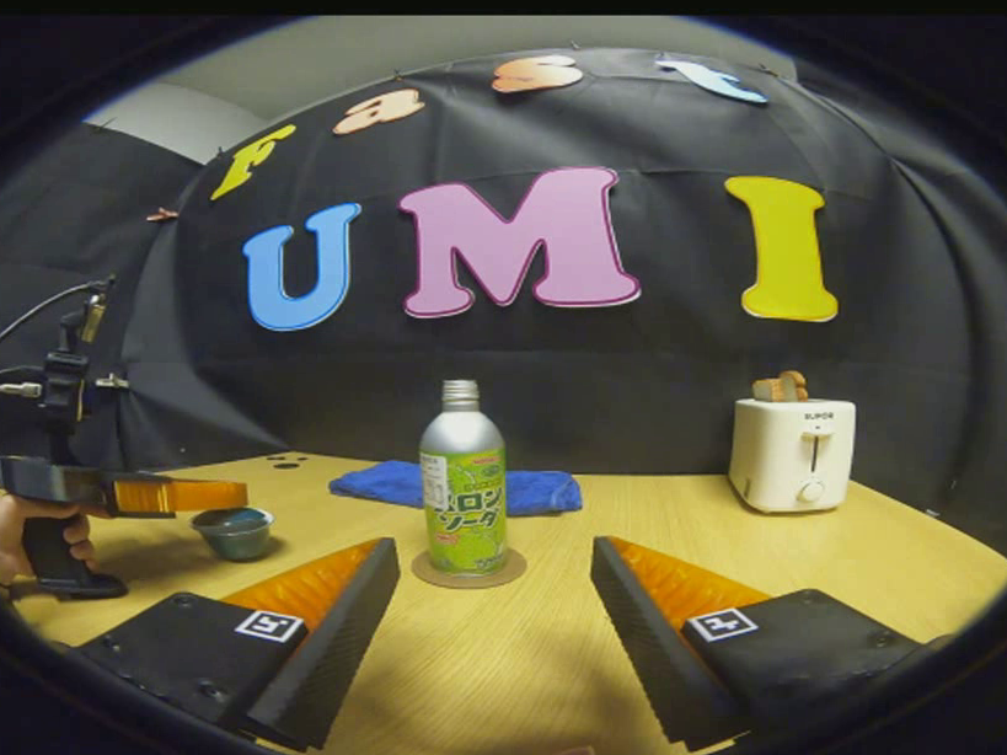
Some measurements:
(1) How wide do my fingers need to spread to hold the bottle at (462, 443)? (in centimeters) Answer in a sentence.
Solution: Side to side, the width of the bottle at (462, 443) is about 6 centimetres.
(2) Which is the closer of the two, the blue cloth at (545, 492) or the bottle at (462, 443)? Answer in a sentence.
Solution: Of the blue cloth at (545, 492) and the bottle at (462, 443), the camera is closer to the bottle.
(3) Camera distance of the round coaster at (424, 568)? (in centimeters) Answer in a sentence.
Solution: The range from the camera to the round coaster at (424, 568) is 32 centimetres.
